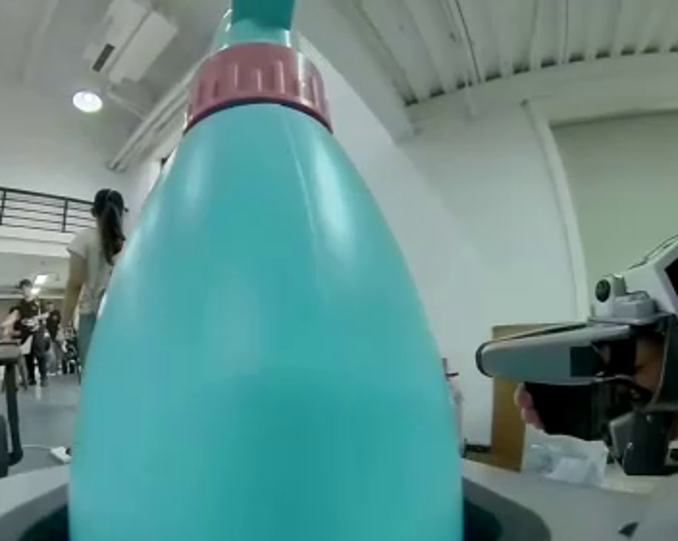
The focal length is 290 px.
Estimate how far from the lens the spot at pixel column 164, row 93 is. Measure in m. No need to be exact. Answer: 4.2 meters
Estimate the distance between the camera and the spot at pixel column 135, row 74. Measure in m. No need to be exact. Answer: 3.5 meters
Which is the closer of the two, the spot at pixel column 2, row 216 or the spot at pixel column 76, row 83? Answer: the spot at pixel column 2, row 216
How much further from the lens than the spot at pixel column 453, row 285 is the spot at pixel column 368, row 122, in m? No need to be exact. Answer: 0.4 meters
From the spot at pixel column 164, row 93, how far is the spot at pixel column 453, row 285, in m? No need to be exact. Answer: 5.3 meters
